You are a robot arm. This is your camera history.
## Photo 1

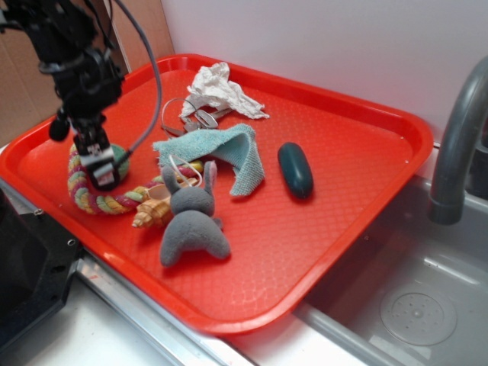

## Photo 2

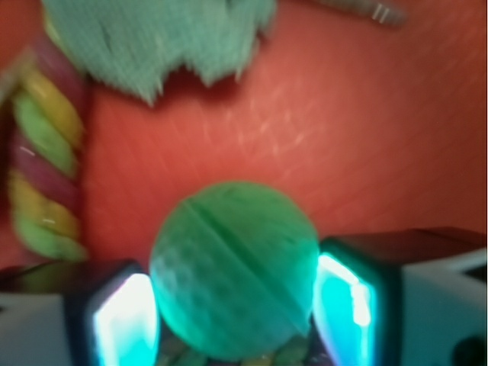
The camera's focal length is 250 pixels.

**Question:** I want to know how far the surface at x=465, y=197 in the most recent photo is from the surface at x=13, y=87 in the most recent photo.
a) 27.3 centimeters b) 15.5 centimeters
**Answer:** b) 15.5 centimeters

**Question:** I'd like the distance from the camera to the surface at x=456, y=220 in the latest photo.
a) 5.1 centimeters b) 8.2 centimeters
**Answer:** b) 8.2 centimeters

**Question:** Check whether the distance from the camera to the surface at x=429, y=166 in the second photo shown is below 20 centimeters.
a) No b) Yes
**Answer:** b) Yes

